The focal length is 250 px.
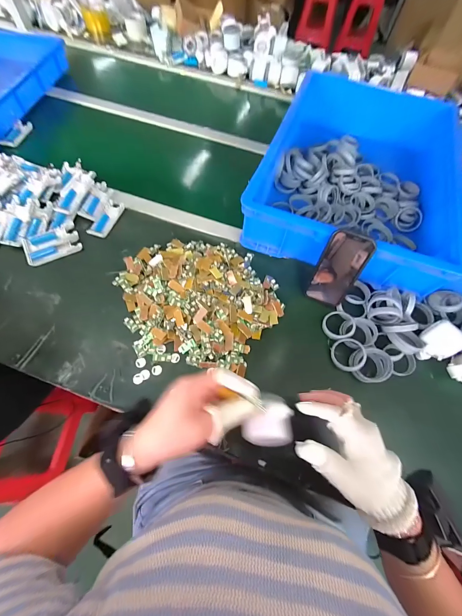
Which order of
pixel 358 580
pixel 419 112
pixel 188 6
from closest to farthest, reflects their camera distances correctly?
1. pixel 358 580
2. pixel 419 112
3. pixel 188 6

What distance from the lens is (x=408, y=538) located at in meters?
0.271

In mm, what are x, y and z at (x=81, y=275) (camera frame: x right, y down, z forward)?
(-311, -67, 527)

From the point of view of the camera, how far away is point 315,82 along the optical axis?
73.5cm

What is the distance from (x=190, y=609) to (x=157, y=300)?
0.395 m

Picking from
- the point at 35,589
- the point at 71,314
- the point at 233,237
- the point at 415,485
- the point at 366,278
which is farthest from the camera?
the point at 233,237

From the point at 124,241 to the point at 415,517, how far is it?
0.656 metres

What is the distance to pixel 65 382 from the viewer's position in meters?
0.425

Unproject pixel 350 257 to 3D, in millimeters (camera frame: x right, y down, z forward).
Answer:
(215, -91, 453)

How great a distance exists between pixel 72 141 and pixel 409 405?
120.2cm

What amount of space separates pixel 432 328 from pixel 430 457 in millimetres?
238

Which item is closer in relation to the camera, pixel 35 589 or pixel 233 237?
pixel 35 589

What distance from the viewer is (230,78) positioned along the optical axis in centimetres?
98.5

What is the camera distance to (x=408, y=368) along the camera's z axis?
0.478 meters

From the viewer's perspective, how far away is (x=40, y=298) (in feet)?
1.629

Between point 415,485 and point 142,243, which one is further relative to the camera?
point 142,243

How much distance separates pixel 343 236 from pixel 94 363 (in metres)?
0.489

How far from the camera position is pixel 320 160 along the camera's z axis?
0.664 m

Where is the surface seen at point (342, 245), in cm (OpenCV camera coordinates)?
(19.6, -11.0, 44.6)

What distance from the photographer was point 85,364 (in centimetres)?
44.5

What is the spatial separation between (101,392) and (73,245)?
1.095 feet

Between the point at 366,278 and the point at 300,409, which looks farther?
the point at 366,278

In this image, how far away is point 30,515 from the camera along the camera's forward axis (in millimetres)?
271
